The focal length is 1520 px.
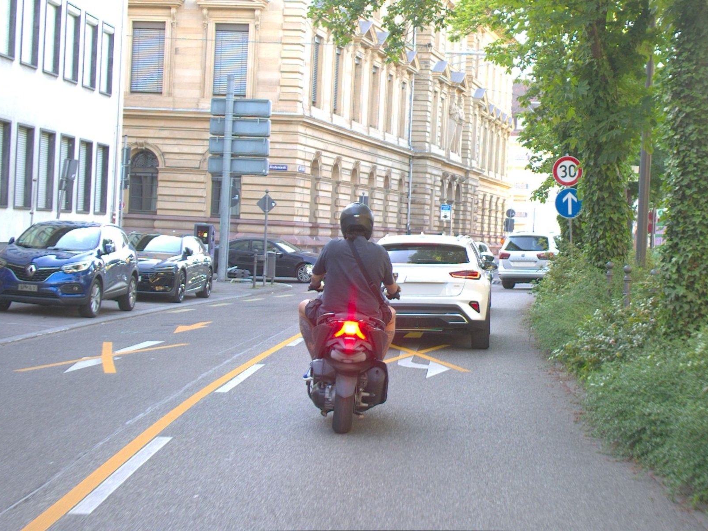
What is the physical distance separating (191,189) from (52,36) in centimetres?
2061

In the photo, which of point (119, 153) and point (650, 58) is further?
point (119, 153)

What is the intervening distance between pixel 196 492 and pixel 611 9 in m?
14.7

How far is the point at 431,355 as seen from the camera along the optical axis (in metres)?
18.3

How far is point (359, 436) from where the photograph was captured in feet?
36.0

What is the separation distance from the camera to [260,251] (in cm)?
4851

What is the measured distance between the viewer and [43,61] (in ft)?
121

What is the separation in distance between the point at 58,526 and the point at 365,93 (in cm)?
5869

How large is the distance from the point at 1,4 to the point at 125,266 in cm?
998

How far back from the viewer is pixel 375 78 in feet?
221

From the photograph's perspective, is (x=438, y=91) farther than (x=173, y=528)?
Yes

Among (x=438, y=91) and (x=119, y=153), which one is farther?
(x=438, y=91)

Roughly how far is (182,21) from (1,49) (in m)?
24.6

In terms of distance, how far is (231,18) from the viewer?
2274 inches

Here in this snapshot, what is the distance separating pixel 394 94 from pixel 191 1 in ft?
53.3

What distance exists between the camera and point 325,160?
59.5m

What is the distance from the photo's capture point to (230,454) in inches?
401

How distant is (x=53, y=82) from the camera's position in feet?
125

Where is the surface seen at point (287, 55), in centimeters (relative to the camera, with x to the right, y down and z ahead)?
(-250, -790, 5743)

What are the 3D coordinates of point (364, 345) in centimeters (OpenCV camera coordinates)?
(8, 57, 1083)

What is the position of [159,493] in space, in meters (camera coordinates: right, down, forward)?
(-1.10, 1.28, 8.63)

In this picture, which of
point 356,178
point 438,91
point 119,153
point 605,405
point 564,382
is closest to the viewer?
point 605,405

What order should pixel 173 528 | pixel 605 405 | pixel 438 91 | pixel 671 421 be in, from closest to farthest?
1. pixel 173 528
2. pixel 671 421
3. pixel 605 405
4. pixel 438 91
